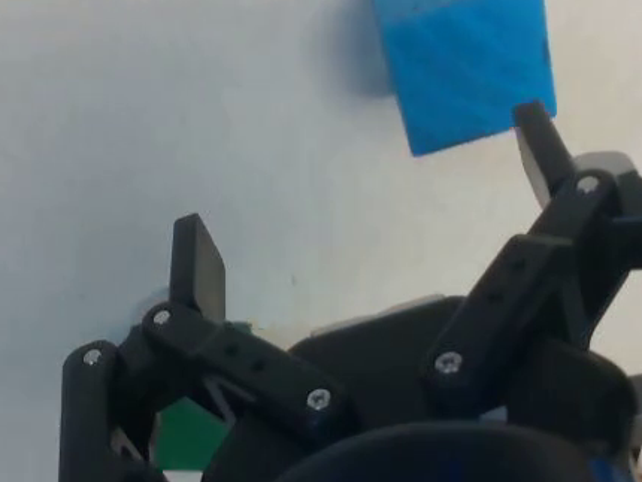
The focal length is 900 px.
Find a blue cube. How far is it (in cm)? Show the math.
Position in the image: (460, 42)
Opposite edges: (386, 63), (545, 17)
Size in the image = √((545 − 386)² + (63 − 17)²) = 166 px
Real size ≈ 4.9 cm
Depth = focal length × real size ÷ size in the image = 900 × 4.9 ÷ 166 = 26.6 cm
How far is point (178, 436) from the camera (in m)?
0.400
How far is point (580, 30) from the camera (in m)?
0.335
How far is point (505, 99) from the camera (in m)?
0.294
